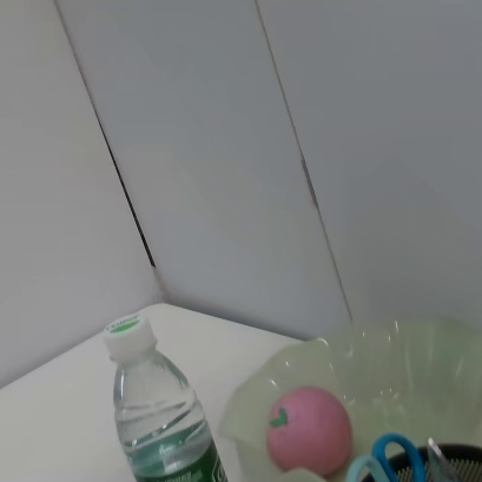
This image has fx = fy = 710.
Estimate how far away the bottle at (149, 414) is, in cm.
46.8
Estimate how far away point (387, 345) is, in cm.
60.9
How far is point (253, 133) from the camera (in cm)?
69.0
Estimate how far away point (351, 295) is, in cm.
66.9
